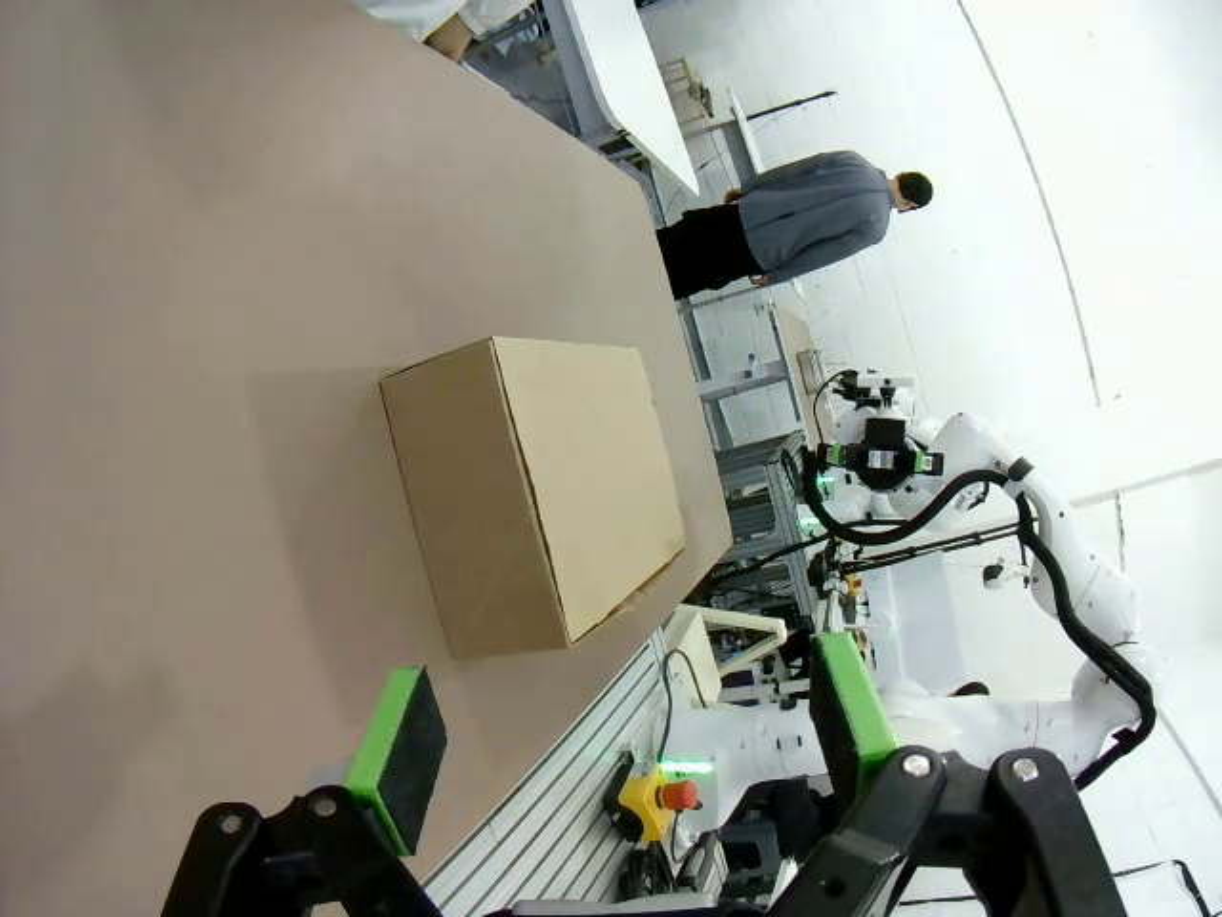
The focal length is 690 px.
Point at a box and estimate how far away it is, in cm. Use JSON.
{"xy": [527, 440], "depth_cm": 40.2}
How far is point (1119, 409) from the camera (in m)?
3.31
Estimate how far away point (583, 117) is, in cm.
101.9
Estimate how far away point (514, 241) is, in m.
0.61
